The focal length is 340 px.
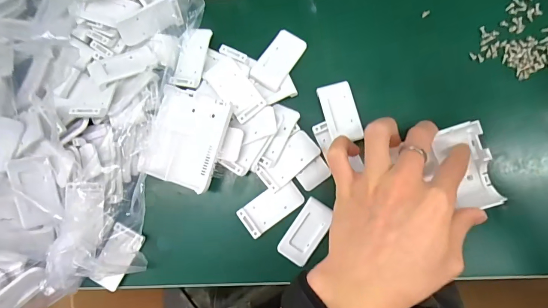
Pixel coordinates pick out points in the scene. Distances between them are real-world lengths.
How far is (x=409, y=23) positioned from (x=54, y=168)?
32.9 cm

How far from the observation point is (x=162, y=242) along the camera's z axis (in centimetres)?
30.6

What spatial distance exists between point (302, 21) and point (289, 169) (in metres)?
0.139

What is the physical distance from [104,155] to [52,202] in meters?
0.053

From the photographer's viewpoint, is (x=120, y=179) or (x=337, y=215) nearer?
(x=337, y=215)

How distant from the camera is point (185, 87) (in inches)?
11.83

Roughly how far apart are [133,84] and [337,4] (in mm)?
197

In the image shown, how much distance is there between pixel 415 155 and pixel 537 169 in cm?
14.2

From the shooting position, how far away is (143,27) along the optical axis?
298 mm

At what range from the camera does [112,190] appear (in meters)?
0.292

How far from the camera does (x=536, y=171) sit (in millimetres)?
300

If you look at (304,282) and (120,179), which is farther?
(120,179)

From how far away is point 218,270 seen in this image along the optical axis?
1.048 feet

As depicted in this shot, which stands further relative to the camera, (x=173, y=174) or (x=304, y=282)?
(x=173, y=174)

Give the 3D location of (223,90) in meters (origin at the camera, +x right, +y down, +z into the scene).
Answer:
(-0.043, -0.054, 0.293)

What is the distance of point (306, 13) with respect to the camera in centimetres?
31.8

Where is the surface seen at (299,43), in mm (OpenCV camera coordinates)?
(23, -100, 311)

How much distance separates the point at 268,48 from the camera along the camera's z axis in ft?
1.015

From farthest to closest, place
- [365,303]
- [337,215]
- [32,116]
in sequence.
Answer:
[32,116] → [337,215] → [365,303]

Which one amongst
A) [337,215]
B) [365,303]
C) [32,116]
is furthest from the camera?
[32,116]

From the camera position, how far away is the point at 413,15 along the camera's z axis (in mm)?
313

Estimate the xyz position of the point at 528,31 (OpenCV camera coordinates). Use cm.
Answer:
(22.6, -10.9, 30.6)

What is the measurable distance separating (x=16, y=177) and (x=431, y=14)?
372 mm
